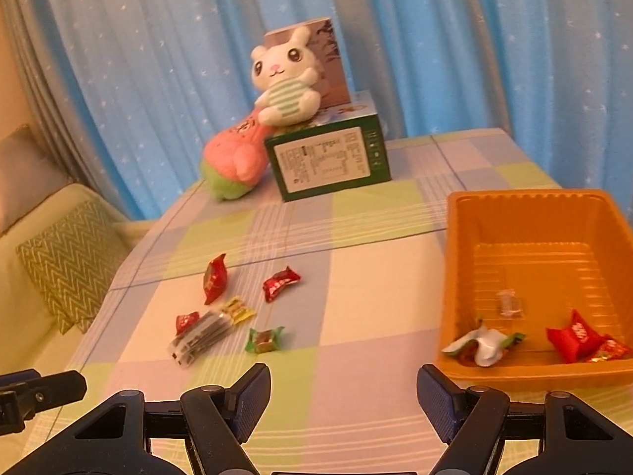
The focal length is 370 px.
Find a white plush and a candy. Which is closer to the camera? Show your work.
White plush: at (285, 75), depth ≈ 56.7 cm
Candy: at (280, 281), depth ≈ 47.1 cm
Comparison: 47.1 < 56.7
Answer: candy
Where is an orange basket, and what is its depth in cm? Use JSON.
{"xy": [565, 250], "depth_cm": 40.5}
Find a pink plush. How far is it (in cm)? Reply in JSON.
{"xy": [236, 154], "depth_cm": 67.6}
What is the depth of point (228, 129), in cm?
71.6
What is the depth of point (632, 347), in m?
0.271
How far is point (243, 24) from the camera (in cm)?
81.1
